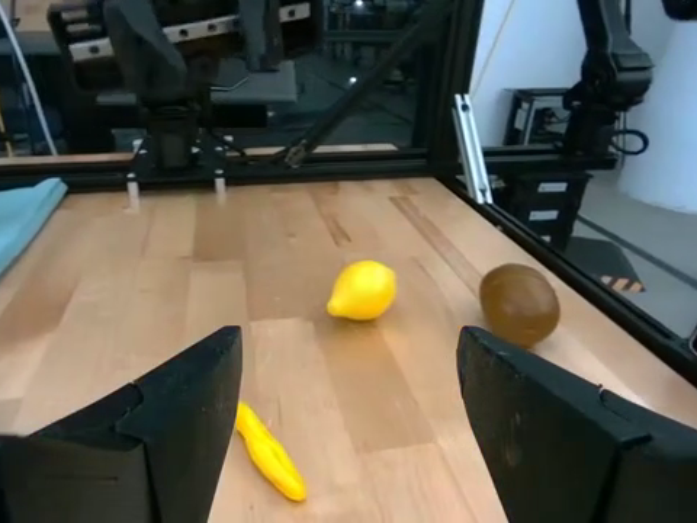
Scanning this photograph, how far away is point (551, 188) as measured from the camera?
0.730 m

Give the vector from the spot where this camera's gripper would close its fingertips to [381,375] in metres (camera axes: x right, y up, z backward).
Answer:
(0.019, -0.054, -0.197)

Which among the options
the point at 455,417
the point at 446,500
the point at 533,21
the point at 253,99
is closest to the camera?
the point at 446,500

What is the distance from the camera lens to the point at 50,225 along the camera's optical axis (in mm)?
475

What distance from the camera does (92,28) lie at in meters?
0.300

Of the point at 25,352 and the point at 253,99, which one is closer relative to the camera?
the point at 25,352

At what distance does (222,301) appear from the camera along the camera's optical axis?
37.2cm

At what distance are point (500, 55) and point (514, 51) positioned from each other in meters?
0.100

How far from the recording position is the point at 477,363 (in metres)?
0.096

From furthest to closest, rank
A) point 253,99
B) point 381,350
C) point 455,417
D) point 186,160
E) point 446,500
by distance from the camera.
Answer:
point 253,99
point 186,160
point 381,350
point 455,417
point 446,500

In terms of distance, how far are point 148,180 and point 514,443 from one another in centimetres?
57.4

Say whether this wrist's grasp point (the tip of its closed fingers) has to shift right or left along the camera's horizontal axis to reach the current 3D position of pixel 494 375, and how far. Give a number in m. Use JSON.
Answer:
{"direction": "right", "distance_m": 0.026}

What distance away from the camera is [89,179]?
1.839 feet

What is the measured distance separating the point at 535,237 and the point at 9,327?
0.489 metres

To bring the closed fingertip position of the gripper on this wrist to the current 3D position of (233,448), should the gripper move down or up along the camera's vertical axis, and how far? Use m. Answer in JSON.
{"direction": "down", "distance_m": 0.080}

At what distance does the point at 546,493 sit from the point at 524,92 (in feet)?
12.754

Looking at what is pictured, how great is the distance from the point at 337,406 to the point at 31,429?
17.3cm

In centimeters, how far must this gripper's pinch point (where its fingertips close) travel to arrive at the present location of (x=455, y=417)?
19.4

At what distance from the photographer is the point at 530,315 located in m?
0.326

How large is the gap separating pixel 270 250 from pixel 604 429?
0.407 m

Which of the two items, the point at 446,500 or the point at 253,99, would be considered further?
the point at 253,99

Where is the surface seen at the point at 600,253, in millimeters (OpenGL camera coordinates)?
(1318, 41, -2575)

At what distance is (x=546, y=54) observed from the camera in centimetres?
347.2

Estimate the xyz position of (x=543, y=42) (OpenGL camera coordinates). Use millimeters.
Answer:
(1368, 1540, -3428)

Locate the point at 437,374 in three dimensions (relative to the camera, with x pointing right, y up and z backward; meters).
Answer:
(0.058, -0.074, -0.313)

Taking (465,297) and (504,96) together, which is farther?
(504,96)

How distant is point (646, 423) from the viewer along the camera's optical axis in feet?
0.214
